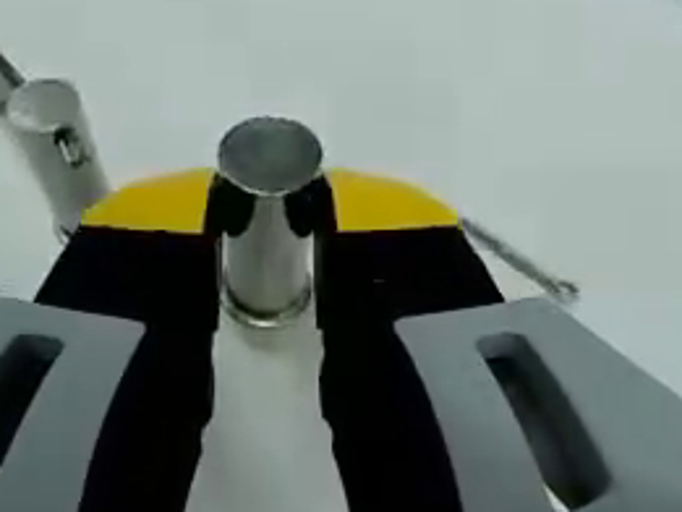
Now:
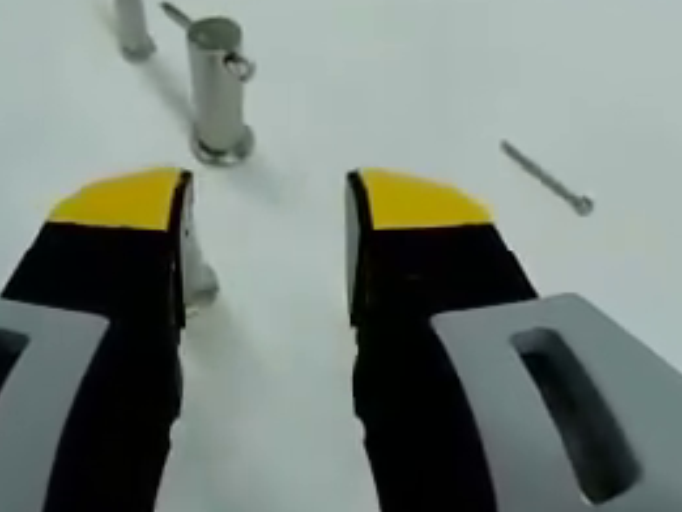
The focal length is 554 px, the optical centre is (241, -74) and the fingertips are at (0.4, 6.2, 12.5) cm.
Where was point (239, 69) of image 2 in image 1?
[70, 152]
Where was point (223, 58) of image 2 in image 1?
[54, 136]
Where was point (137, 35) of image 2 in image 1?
out of view
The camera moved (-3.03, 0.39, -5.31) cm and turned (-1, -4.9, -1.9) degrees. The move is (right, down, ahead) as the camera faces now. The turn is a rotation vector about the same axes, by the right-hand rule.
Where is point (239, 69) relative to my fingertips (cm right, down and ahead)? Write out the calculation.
Match in image 1: (70, 152)
Lens distortion: too large to triangulate
Depth: about 18.0 cm
Right of the camera: about -0.1 cm
Down from the camera: about 4.8 cm
From the fingertips = (right, down, depth) - fingertips = (-0.1, 4.8, 18.0) - (0.4, 6.2, 12.5) = (-0.5, -1.4, 5.5) cm
Between the fingers? no
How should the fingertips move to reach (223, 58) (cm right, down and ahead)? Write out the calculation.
Match in image 1: (54, 136)
Lens distortion: too large to triangulate
Depth: about 18.1 cm
Right of the camera = (x - centre x) * depth / focal length = (223 - 241) * 18.1 / 554 = -0.6 cm
Down from the camera = (y - centre y) * depth / focal length = (58 - (-74)) * 18.1 / 554 = 4.3 cm
From the fingertips = (right, down, depth) - fingertips = (-0.6, 4.3, 18.1) - (0.4, 6.2, 12.5) = (-1.0, -1.9, 5.6) cm
Between the fingers? no
